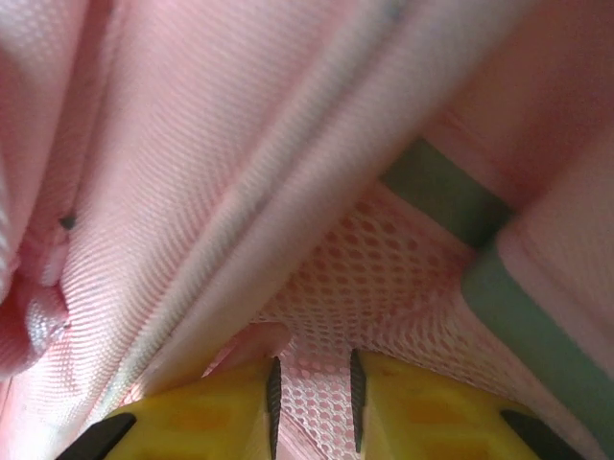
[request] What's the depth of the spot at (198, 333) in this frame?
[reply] 83 millimeters
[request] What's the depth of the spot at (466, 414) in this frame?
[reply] 64 millimeters
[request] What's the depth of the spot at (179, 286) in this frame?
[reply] 83 millimeters
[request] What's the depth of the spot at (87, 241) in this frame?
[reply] 96 millimeters
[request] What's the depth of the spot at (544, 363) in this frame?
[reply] 64 millimeters
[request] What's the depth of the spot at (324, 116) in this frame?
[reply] 64 millimeters
